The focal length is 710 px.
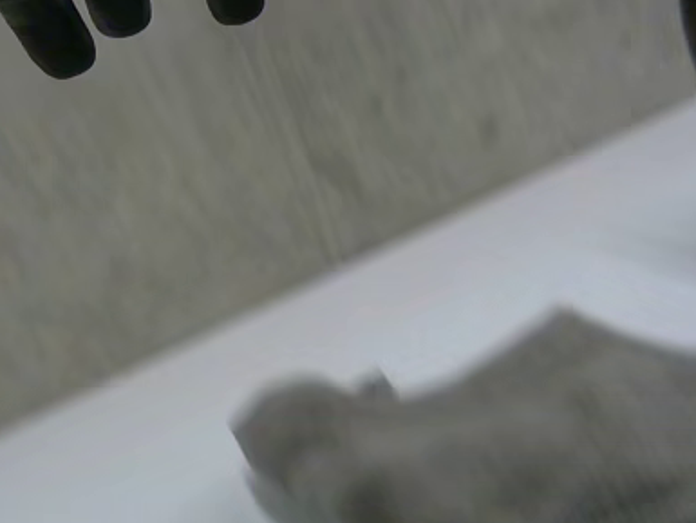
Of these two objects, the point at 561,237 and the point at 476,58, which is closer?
the point at 561,237

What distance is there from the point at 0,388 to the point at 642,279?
577 mm

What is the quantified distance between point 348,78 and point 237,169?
0.14 metres

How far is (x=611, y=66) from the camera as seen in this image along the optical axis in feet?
2.66

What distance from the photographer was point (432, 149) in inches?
29.96

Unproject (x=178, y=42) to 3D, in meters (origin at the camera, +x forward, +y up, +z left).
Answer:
(0.651, 0.203, 0.157)

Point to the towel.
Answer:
(523,480)

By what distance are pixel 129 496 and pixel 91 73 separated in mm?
369

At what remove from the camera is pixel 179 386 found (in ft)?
2.08

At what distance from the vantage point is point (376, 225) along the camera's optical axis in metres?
0.76

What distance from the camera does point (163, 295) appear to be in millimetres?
704

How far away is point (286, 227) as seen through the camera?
2.390 feet

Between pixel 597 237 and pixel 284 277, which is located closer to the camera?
pixel 597 237

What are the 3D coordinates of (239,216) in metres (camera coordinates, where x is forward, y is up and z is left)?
(0.710, 0.046, 0.108)

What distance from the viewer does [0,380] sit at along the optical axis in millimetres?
672

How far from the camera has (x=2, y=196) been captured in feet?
2.08

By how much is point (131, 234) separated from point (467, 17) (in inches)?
16.09

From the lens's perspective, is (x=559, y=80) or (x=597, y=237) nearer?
(x=597, y=237)
